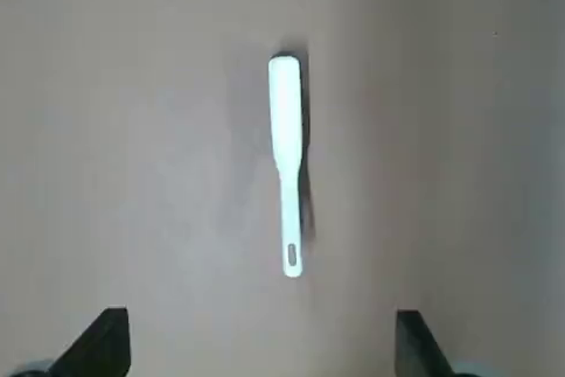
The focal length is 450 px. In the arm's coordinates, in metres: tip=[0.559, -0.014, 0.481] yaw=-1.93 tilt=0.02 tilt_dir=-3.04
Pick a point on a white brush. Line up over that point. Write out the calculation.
White brush: pixel (287, 153)
Spot straight below the gripper: (285, 162)
Gap right in the image ≈ 0.002 m
Gap up in the image ≈ 0.011 m
Image right, in the arm's axes = (cos(yaw), sin(yaw)) = (cos(-1.93), sin(-1.93)) = (-0.352, -0.936)
Image up, in the arm's axes = (-sin(yaw), cos(yaw)) = (0.936, -0.352)
Move = gap right × image right + gap up × image up = 0.002 × (-0.352, -0.936) + 0.011 × (0.936, -0.352) = (0.010, -0.006) m
Goal = tip + move = (0.559, -0.014) + (0.010, -0.006) = (0.569, -0.020) m
Length of the move = √(0.010² + (-0.006)²) = 0.012 m
Already lined up (within 0.02 m)? 0.012 < 0.02, so yes
